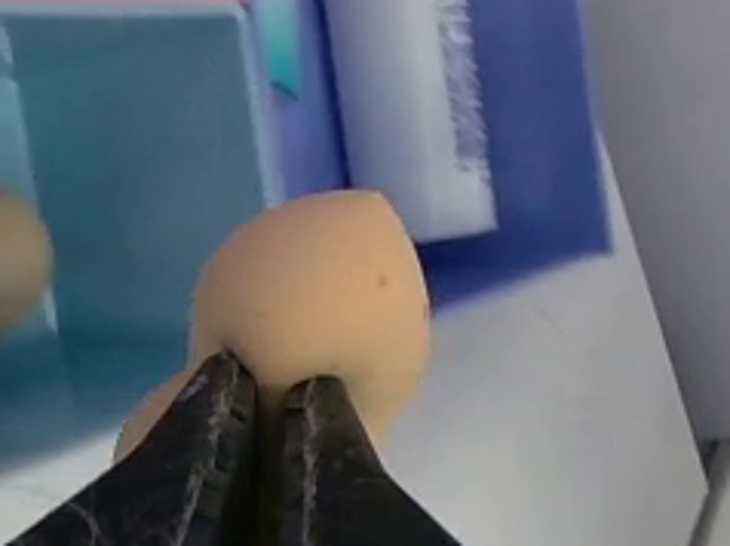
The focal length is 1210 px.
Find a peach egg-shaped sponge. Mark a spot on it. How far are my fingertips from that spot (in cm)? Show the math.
Where the fingertips would meet: at (270, 394), depth ≈ 14.9 cm
Peach egg-shaped sponge: at (314, 292), depth ≈ 14.2 cm
Ahead = object depth - fingertip depth = 14.2 - 14.9 = -0.7 cm
Right of the fingertips ≈ 0.5 cm
Down from the fingertips ≈ -1.3 cm
Total distance = √(ahead² + right² + down²) = √((-0.7)² + 0.5² + (-1.3)²) = 1.6 cm
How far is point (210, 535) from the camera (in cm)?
9.3
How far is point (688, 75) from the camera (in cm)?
58.4
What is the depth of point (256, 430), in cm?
13.8
